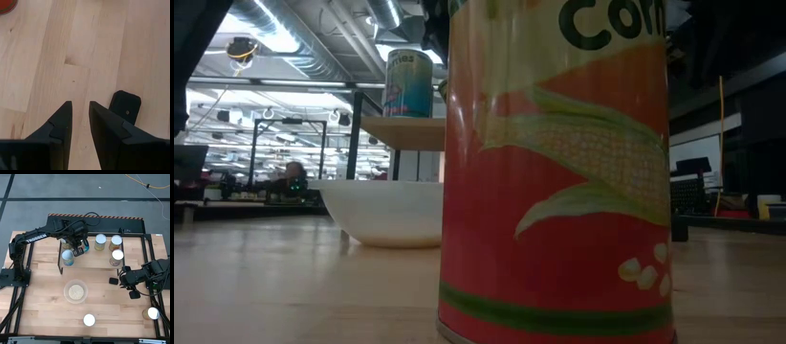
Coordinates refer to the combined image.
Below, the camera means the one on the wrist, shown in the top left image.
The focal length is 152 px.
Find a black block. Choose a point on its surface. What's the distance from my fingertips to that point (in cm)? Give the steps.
Where the fingertips would meet: pixel (81, 110), depth ≈ 10.9 cm
Black block: pixel (126, 107), depth ≈ 23.4 cm
Ahead = object depth - fingertip depth = 23.4 - 10.9 = 12.5 cm
Right of the fingertips ≈ 8.2 cm
Down from the fingertips ≈ 1.6 cm
Distance = √(ahead² + right² + down²) = √(12.5² + 8.2² + 1.6²) = 15.0 cm
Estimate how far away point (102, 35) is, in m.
0.277
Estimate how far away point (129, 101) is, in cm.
23.6
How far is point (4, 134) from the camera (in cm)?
25.5
